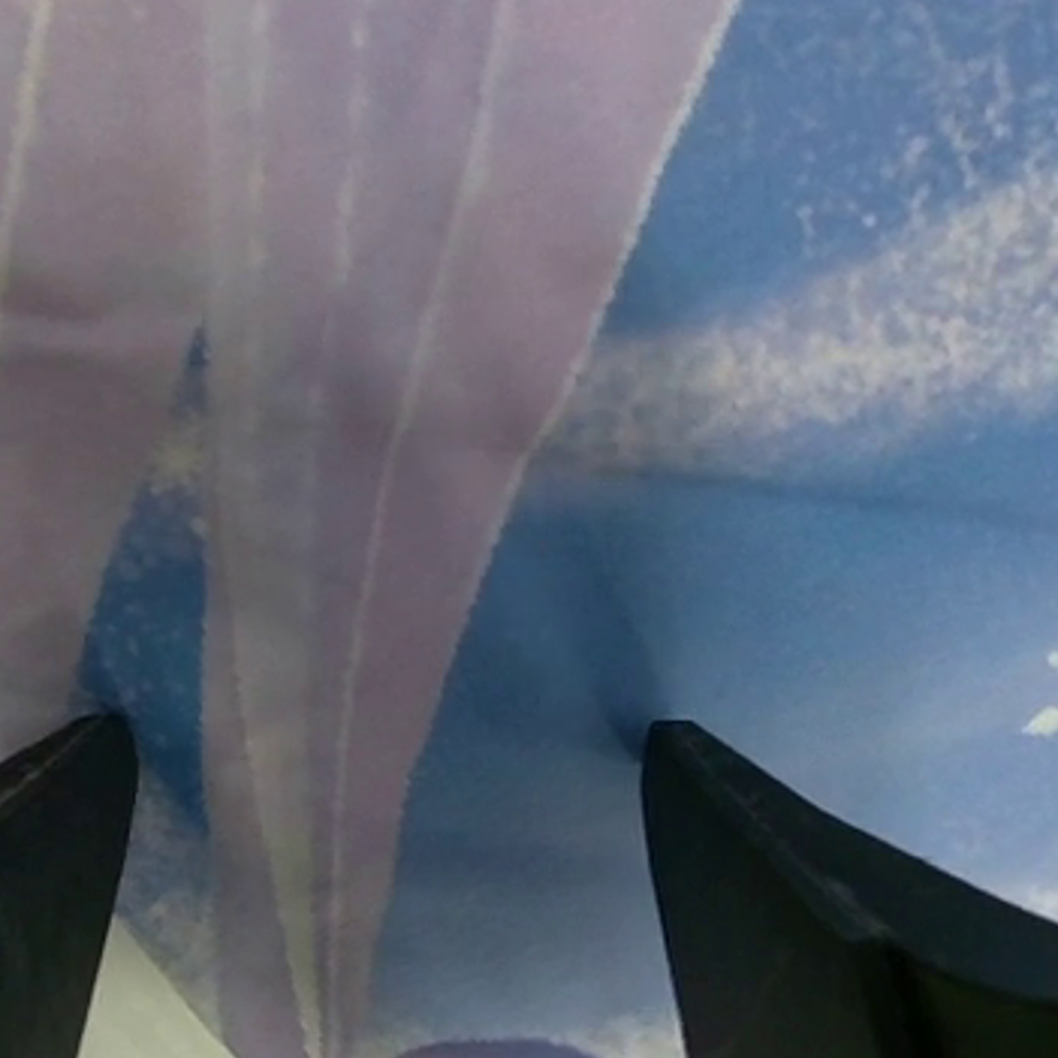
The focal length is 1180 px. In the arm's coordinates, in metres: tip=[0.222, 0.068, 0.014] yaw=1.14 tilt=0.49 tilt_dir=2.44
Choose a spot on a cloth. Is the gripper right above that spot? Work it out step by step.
Cloth: pixel (926, 408)
Where the gripper would land: (387, 739)
Error right in the picture ≈ 0.064 m
Error up in the picture ≈ 0.041 m
Picture right, in the arm's axes = (cos(yaw), sin(yaw)) = (cos(1.14), sin(1.14)) = (0.418, 0.909)
Picture up, in the arm's axes = (-sin(yaw), cos(yaw)) = (-0.909, 0.418)
Move = error right × picture right + error up × picture up = 0.064 × (0.418, 0.909) + 0.041 × (-0.909, 0.418) = (-0.011, 0.075) m
New position = tip + move = (0.222, 0.068) + (-0.011, 0.075) = (0.211, 0.143) m
Distance to move = √((-0.011)² + 0.075²) = 0.076 m
Lined up (within 0.02 m)? 0.076 ≥ 0.02, so no
